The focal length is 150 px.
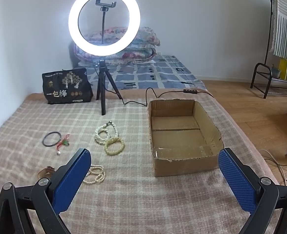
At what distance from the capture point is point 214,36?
4.951 ft

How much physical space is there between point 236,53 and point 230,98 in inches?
29.66

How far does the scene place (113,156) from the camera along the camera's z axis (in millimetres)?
381

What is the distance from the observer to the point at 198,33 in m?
1.512

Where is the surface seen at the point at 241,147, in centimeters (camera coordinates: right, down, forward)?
(28.3, 9.5, 36.9)

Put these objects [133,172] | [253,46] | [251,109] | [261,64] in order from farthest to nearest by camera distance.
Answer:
[253,46] > [261,64] > [251,109] > [133,172]

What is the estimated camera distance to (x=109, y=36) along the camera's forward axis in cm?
109.0

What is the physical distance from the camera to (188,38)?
1.554 meters

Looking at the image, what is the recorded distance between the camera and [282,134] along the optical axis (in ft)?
2.744

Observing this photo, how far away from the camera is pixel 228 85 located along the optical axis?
169.6cm

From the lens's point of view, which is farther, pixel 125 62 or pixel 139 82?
pixel 125 62

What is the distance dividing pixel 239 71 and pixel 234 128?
1782 mm

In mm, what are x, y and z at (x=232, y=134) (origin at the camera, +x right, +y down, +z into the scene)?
(278, 59, 421)

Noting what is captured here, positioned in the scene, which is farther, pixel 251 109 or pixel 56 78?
pixel 251 109

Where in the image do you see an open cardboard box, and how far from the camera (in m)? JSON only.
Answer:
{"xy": [183, 167], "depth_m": 0.303}

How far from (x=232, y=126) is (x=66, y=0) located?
141.5 cm

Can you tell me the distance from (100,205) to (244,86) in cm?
210.1

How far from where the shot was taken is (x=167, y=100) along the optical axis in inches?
19.92
